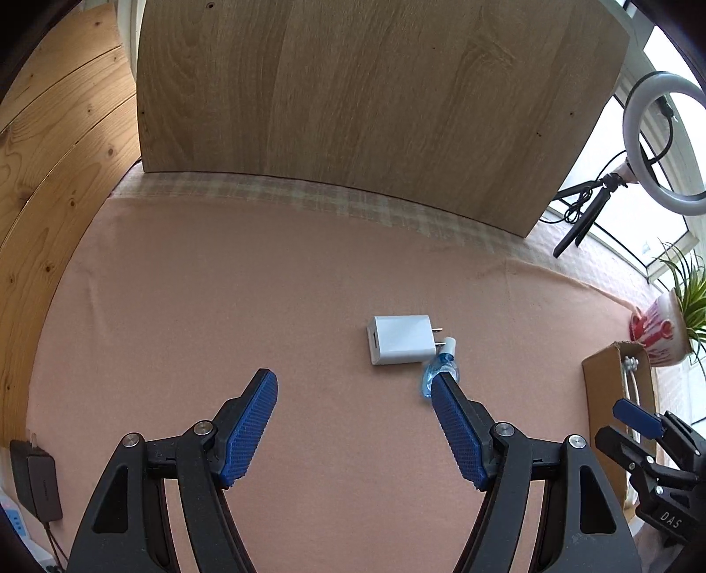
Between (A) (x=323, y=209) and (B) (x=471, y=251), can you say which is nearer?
(A) (x=323, y=209)

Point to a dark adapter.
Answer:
(40, 481)

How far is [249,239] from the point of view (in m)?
0.228

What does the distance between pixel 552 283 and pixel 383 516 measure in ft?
1.189

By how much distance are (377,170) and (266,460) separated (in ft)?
0.959

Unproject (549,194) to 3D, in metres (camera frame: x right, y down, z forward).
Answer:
(0.277, -0.151, 0.290)

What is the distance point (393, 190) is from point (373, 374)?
212 mm

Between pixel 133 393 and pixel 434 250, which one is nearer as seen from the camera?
pixel 133 393

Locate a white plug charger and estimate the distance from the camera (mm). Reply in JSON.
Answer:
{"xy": [400, 340], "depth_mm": 194}

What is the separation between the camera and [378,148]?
0.255 metres

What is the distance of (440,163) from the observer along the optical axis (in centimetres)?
26.9

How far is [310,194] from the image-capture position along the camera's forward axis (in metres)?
0.273

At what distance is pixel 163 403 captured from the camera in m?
0.147

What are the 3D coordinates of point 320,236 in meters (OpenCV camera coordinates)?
(-0.032, -0.060, 0.249)

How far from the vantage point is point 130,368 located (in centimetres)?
14.8

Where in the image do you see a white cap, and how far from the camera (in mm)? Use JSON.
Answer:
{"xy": [448, 344], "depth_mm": 202}

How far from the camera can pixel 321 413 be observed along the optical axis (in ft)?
0.581

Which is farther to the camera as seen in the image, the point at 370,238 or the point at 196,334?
the point at 370,238

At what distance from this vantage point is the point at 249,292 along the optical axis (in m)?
0.205

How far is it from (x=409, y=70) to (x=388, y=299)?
0.224m

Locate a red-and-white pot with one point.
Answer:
(662, 335)
